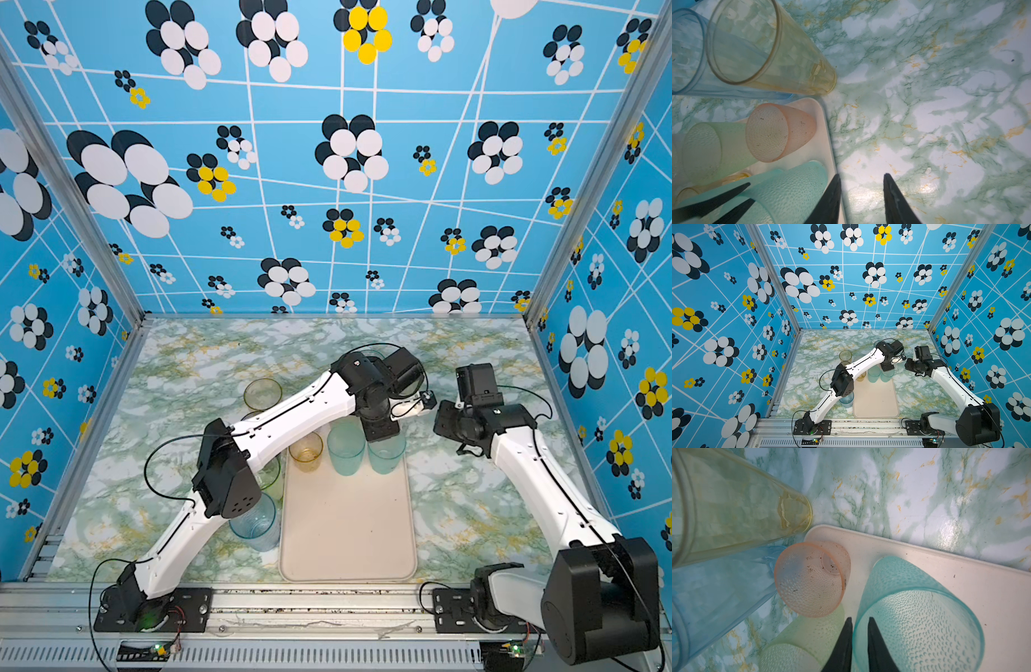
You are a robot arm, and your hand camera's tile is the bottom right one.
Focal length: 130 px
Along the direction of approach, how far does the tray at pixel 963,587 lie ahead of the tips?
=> 7.4cm
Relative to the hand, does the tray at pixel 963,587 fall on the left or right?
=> right
